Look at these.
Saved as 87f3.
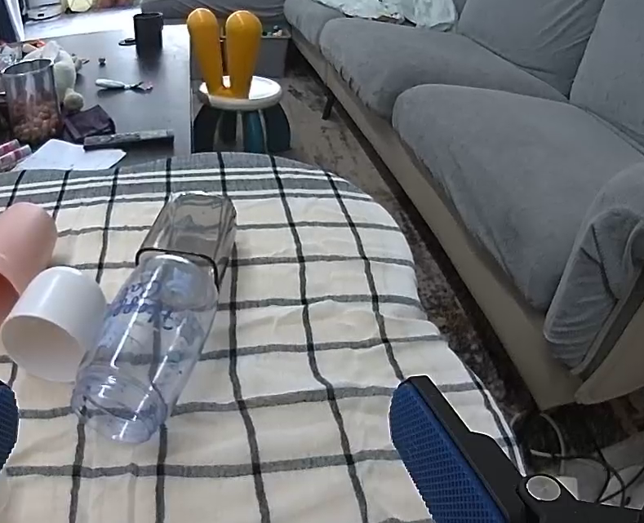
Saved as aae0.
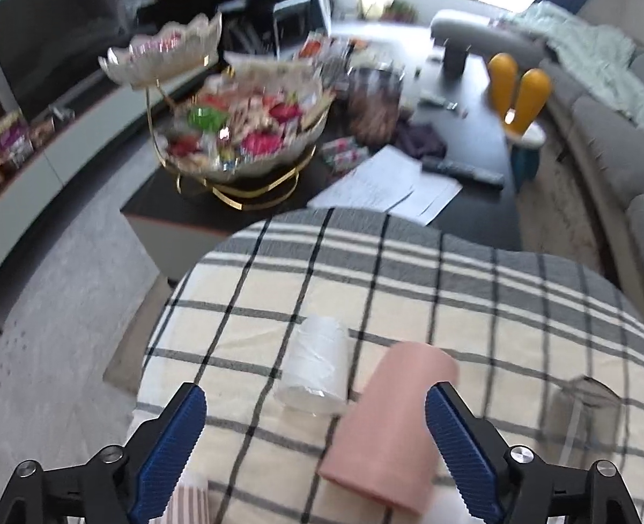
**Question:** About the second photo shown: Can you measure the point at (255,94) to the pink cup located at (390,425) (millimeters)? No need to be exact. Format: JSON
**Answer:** {"result_mm": 585}

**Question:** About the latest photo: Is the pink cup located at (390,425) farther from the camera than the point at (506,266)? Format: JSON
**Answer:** {"result": false}

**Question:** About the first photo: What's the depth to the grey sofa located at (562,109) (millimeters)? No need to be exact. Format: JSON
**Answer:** {"result_mm": 1172}

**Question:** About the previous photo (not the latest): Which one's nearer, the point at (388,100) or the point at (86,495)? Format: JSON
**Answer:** {"result": "point at (86,495)"}

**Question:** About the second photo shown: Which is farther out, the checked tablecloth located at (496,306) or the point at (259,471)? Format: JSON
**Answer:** {"result": "checked tablecloth located at (496,306)"}

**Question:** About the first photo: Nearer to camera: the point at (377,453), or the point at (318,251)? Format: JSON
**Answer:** {"result": "point at (377,453)"}

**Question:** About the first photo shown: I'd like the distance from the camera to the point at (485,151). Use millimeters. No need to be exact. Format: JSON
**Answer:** {"result_mm": 899}

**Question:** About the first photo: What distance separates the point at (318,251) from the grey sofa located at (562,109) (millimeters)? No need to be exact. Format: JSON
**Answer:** {"result_mm": 1030}

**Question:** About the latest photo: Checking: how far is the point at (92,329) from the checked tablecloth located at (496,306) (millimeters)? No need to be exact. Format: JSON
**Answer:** {"result_mm": 1046}

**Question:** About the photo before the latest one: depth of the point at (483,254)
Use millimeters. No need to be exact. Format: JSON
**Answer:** {"result_mm": 905}

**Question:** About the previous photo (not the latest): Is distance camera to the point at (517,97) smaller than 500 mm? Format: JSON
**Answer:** {"result": false}

